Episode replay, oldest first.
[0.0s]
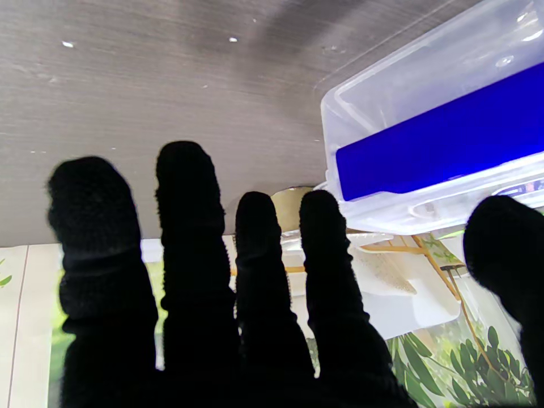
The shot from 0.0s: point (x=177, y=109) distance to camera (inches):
6.8
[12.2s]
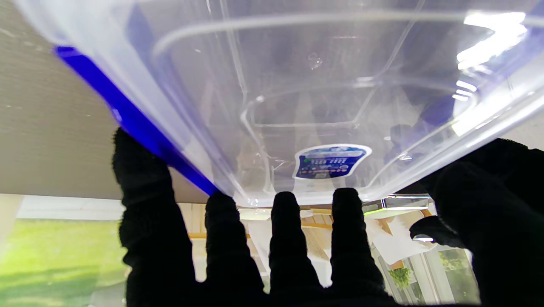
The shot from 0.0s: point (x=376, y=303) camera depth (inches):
23.4
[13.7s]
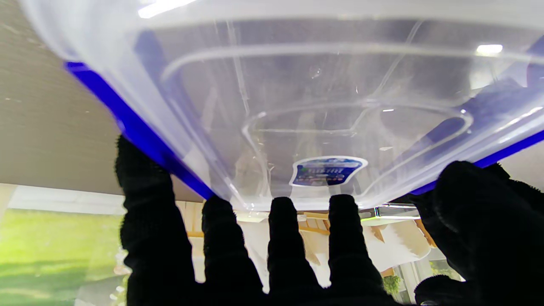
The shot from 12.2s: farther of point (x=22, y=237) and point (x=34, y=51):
point (x=22, y=237)
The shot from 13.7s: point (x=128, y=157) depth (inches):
3.1
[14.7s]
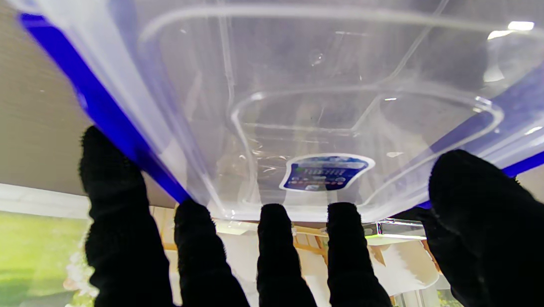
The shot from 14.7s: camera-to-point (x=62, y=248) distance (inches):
15.9
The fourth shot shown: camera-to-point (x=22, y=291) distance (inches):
14.1
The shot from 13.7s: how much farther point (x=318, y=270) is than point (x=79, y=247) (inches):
10.5
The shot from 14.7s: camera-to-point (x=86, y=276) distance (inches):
16.0
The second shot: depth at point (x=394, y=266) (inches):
32.4
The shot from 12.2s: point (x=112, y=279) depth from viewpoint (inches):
15.2
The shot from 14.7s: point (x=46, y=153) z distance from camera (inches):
10.1
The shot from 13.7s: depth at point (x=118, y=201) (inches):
17.2
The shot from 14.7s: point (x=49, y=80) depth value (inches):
6.5
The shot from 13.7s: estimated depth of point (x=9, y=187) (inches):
13.4
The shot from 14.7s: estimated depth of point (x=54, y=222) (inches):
16.1
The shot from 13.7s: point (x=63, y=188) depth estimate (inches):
14.0
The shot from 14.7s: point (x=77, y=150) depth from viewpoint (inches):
10.1
